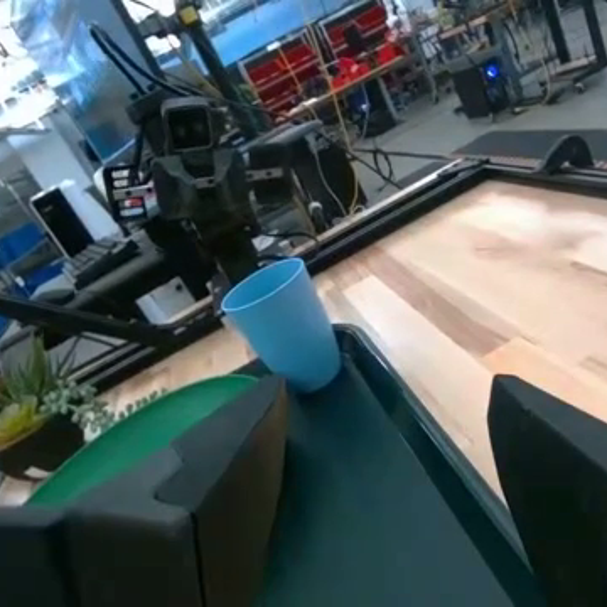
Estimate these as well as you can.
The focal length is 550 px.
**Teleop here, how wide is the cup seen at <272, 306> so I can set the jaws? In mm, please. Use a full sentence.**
To fit around the cup seen at <272, 306>, the fingers should spread 69 millimeters.

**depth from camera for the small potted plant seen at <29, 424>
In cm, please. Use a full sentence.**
The distance between the lens and the small potted plant seen at <29, 424> is 56.7 centimeters.

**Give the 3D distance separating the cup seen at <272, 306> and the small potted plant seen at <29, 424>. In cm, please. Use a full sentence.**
The distance of the cup seen at <272, 306> from the small potted plant seen at <29, 424> is about 32.2 centimeters.

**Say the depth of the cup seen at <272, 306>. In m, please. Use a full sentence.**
Seen from the camera, the cup seen at <272, 306> lies at a depth of 0.434 meters.

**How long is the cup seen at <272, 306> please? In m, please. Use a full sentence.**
A ruler laid along the cup seen at <272, 306> would read about 0.119 meters.

